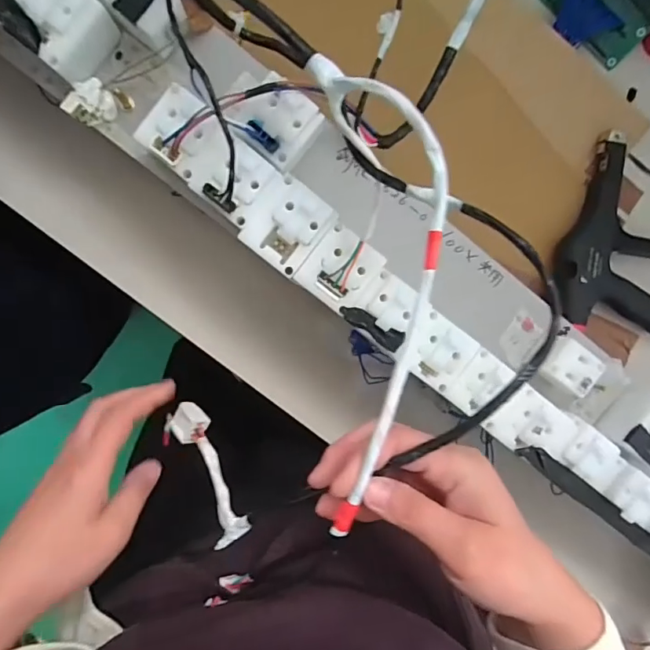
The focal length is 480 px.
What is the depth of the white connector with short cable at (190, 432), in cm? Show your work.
Endpoints: (176, 408), (239, 538)
Actual span ≈ 10.0 cm
Apparent span = √((239 − 176)² + (538 − 408)²) = 144 px
Distance from the camera = focal length × actual span / apparent span = 480 × 10.0 / 144 = 33.3 cm
